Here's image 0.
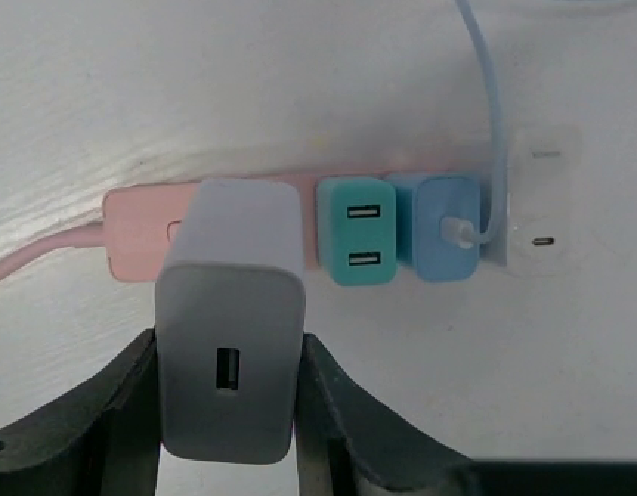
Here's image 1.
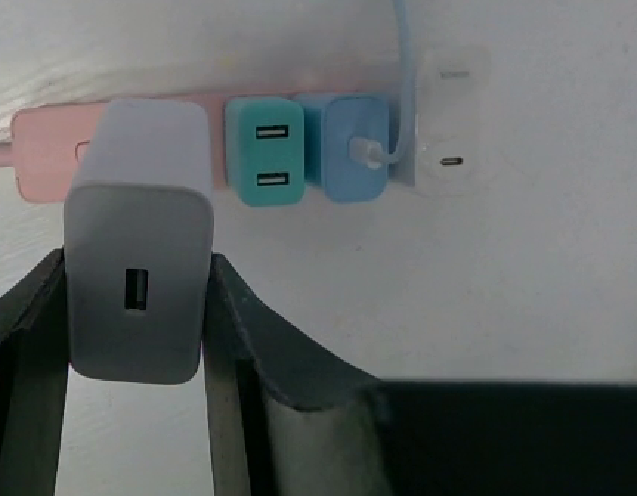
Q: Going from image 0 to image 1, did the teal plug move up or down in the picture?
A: up
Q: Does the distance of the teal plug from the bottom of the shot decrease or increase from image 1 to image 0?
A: decrease
